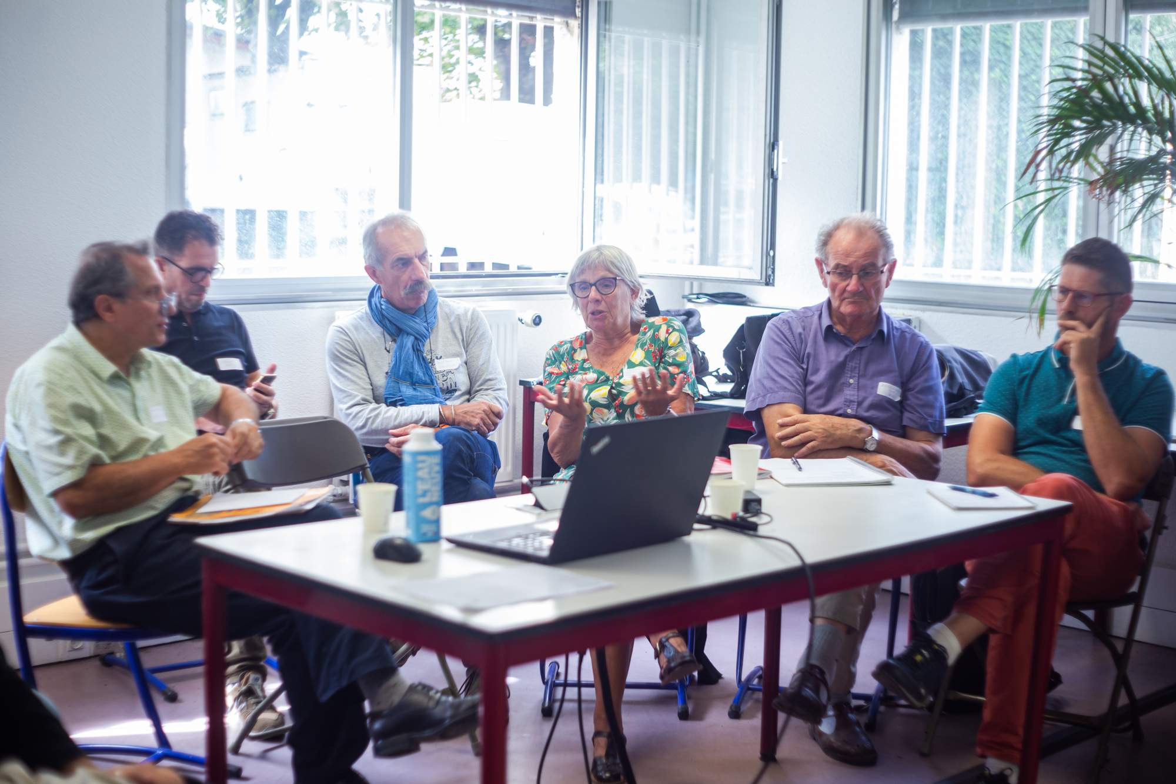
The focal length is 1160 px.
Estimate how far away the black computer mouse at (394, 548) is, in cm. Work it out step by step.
Edge pixels: (373, 547), (422, 555)
Actual size ≈ 7.8 cm
Size in the image = √((422 − 373)² + (555 − 547)²) = 50 px
Depth = focal length × actual size / size in the image = 1160 × 7.8 / 50 = 181.0 cm
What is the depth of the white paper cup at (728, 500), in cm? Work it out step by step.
Edge pixels: (727, 478), (727, 518)
Actual size ≈ 7.6 cm
Size in the image = 518 − 478 = 40 px
Depth = focal length × actual size / size in the image = 1160 × 7.6 / 40 = 220.4 cm
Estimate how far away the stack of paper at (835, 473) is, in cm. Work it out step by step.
Edge pixels: (770, 475), (890, 473)
Actual size ≈ 27.5 cm
Size in the image = √((890 − 770)² + (475 − 473)²) = 120 px
Depth = focal length × actual size / size in the image = 1160 × 27.5 / 120 = 265.8 cm
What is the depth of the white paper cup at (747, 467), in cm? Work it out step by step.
Edge pixels: (746, 443), (746, 489)
Actual size ≈ 9.6 cm
Size in the image = 489 − 443 = 46 px
Depth = focal length × actual size / size in the image = 1160 × 9.6 / 46 = 242.1 cm
